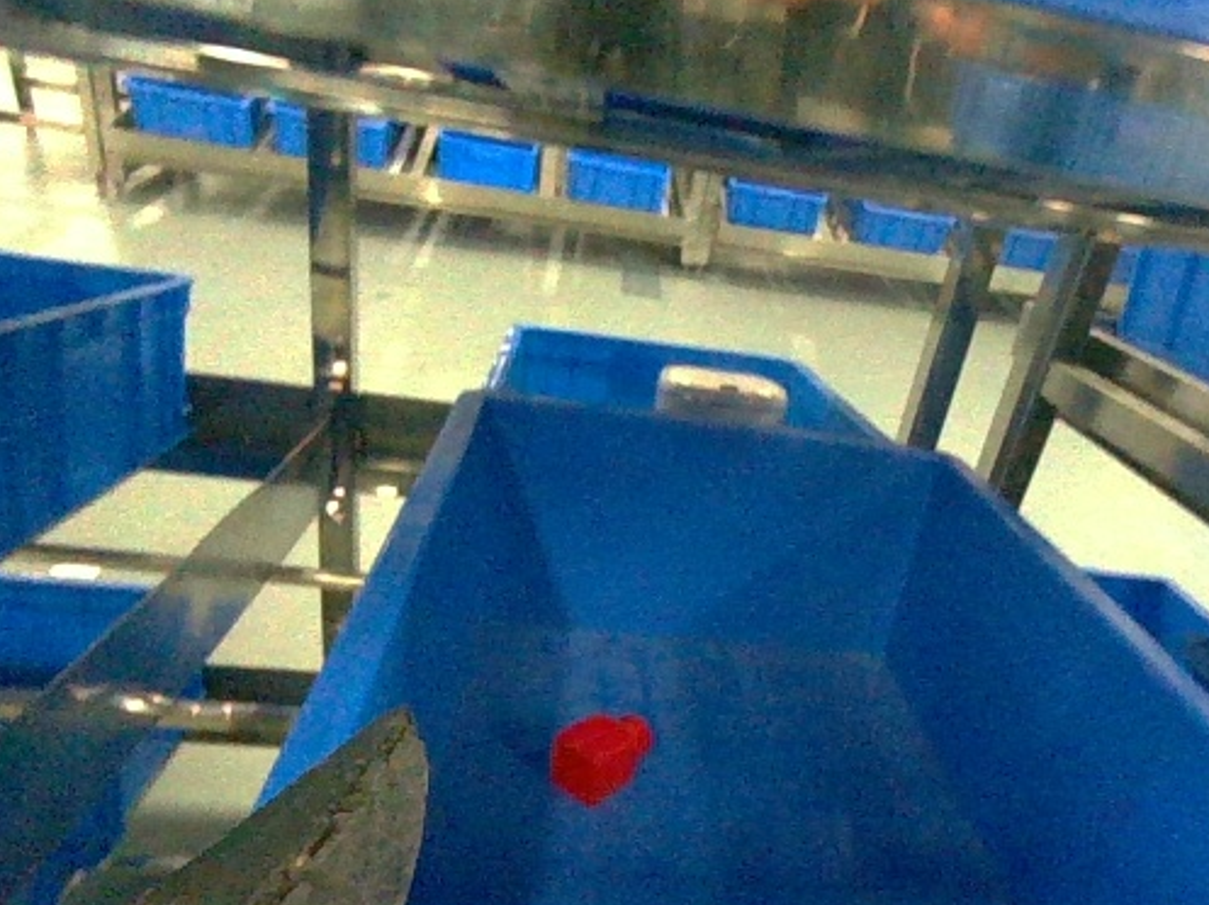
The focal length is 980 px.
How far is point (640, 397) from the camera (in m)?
1.061
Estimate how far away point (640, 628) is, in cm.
72.5
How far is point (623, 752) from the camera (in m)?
0.549
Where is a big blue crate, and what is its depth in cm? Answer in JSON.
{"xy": [64, 349], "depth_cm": 75.0}
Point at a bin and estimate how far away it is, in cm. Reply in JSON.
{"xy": [572, 366], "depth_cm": 105.2}
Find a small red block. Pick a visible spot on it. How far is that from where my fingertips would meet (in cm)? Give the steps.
Where the fingertips would meet: at (832, 747), depth: about 10.1 cm
Small red block: at (599, 750), depth: about 53.5 cm
Ahead = object depth - fingertip depth = 53.5 - 10.1 = 43.4 cm
Right of the fingertips: about -8.9 cm
Down from the fingertips: about 10.0 cm
Distance = sqrt(ahead^2 + right^2 + down^2) = sqrt(43.4^2 + (-8.9)^2 + 10.0^2) = 45.4 cm
